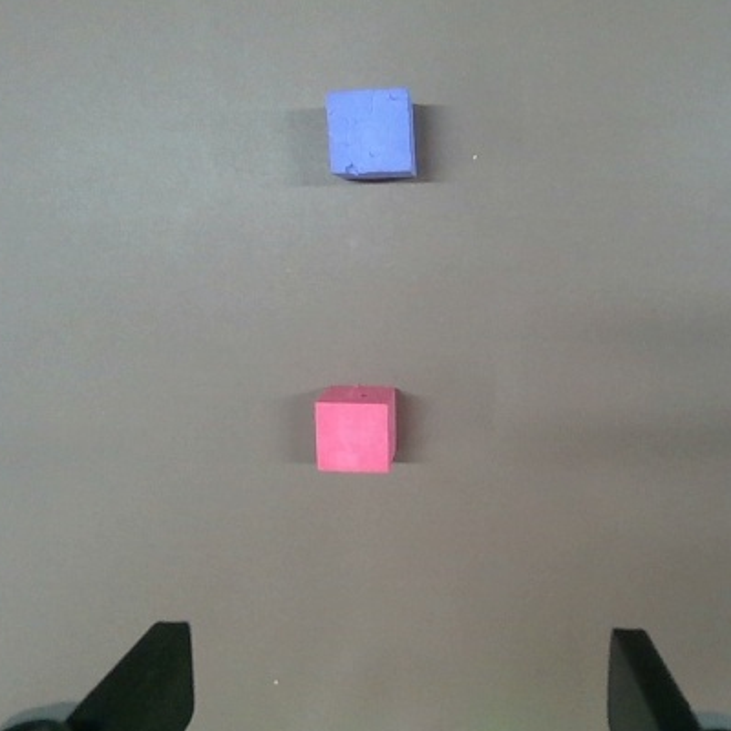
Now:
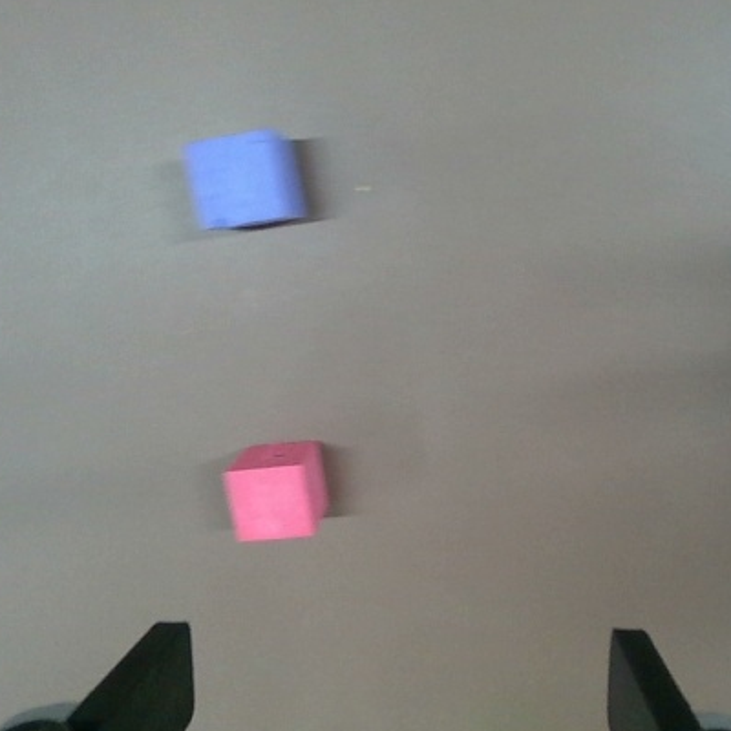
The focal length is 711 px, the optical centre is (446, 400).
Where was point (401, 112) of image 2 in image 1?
[520, 91]
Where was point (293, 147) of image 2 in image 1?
[416, 110]
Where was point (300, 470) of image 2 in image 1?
[385, 409]
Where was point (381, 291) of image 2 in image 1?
[477, 255]
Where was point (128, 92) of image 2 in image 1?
[272, 40]
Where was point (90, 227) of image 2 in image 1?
[215, 161]
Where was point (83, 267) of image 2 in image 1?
[202, 198]
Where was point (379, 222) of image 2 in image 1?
[485, 190]
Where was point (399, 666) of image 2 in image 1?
[439, 612]
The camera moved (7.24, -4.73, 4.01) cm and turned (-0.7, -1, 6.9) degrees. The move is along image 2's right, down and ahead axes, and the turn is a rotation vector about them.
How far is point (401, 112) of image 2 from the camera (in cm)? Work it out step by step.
Match in image 1: (520, 91)
Lens distortion: small
With the camera's turn undone = (520, 91) rotated by (0.7, 1, -6.9) degrees = (494, 73)
Parallax in x = 494 - 401 = 93 px
Pixels from centre = 494 - 446 = 48 px
Depth = (focal length · move right - pixels from centre · move ahead) / parallax = (711 · 7.24 - 48 · 4.01) / 93 = (5147.64 - 192.48) / 93 = 4955.16 / 93 = 53.3 cm
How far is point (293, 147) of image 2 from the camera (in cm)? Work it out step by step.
Match in image 1: (416, 110)
Lens distortion: small
With the camera's turn undone = (416, 110) rotated by (0.7, 1, -6.9) degrees = (393, 105)
Parallax in x = 393 - 293 = 100 px
Pixels from centre = 393 - 446 = -53 px
Depth = (focal length · move right - pixels from centre · move ahead) / parallax = (711 · 7.24 - (-53) · 4.01) / 100 = (5147.64 - (-212.53)) / 100 = 5360.17 / 100 = 53.6 cm
